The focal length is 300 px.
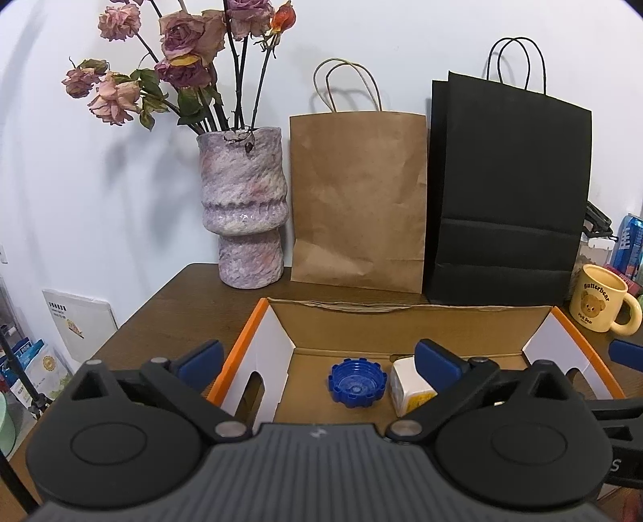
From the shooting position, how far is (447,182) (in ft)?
1.143

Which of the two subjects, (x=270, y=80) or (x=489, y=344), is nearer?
(x=489, y=344)

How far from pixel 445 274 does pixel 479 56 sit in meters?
0.364

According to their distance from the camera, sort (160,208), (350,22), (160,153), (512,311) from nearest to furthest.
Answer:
(512,311)
(350,22)
(160,153)
(160,208)

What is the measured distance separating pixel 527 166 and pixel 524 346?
0.236 m

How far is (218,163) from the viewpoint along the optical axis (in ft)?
1.187

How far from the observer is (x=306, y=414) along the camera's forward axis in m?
0.244

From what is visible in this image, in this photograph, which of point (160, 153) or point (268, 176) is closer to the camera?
point (268, 176)

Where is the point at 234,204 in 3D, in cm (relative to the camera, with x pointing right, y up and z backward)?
(-11.2, 8.5, -38.3)

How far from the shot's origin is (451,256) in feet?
1.257

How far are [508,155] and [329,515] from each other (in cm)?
42.1

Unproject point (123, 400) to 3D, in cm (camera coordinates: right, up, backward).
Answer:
(-5.1, -3.5, -6.0)

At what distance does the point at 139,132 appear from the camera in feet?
1.579

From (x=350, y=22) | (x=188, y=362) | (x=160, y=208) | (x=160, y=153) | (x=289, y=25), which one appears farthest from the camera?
(x=160, y=208)

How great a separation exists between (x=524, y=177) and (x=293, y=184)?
34.1cm

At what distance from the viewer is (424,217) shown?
1.343 ft

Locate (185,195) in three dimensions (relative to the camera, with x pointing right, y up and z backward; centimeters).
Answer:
(-25.6, 13.9, -52.4)

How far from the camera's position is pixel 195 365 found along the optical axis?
4.21 inches

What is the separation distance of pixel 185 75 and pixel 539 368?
0.382 m

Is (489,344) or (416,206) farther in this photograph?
(416,206)

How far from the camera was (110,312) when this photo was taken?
2.271 feet

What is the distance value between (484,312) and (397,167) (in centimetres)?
23.0

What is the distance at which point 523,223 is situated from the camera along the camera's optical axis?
34.7cm
